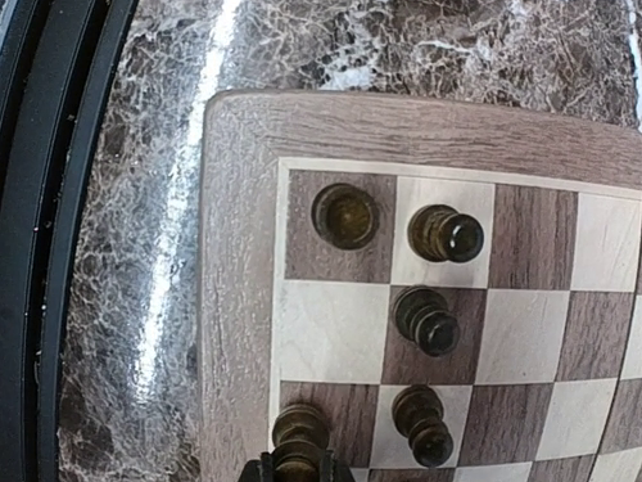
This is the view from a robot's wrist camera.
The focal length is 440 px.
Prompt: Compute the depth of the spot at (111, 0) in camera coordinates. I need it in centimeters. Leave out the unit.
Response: 13.8

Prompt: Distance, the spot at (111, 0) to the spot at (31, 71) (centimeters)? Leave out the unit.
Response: 4.2

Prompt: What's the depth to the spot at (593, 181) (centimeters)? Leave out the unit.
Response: 12.1

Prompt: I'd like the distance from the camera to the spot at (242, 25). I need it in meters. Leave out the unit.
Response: 0.140

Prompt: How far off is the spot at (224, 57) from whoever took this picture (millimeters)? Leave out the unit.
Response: 141

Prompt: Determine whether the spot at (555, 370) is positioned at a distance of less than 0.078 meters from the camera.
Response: no

